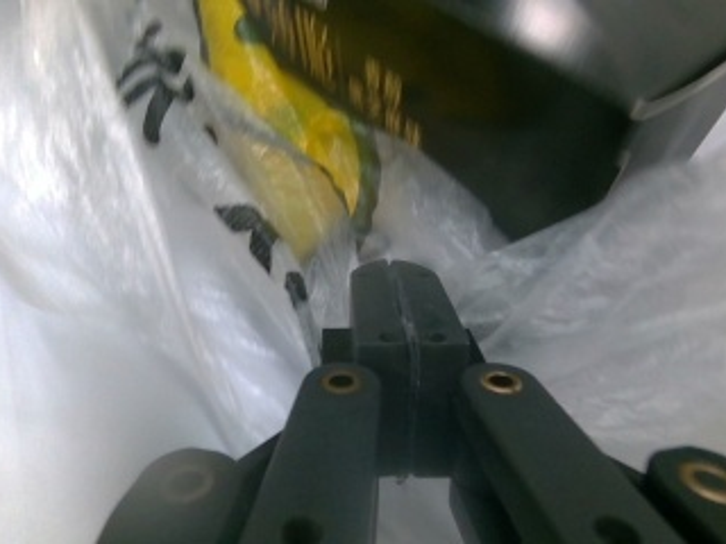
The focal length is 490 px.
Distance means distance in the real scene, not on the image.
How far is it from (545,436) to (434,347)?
2.2 centimetres

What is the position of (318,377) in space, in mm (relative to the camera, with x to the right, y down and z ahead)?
(-6, 15, 72)

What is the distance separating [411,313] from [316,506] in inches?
1.69

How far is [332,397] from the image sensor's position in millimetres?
67

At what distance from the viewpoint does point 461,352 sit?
0.258 ft

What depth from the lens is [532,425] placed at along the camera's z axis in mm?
63

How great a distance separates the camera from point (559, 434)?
0.061 metres

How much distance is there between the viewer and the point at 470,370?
74 mm

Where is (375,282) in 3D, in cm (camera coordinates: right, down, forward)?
(0.3, 0.2, 10.3)

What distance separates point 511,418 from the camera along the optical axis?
6.4cm

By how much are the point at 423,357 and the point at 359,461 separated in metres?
0.026

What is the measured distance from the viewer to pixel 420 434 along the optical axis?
3.12 inches

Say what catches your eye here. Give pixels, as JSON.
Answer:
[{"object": "label", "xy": [302, 123]}]

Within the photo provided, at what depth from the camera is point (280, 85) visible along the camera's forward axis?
175 millimetres
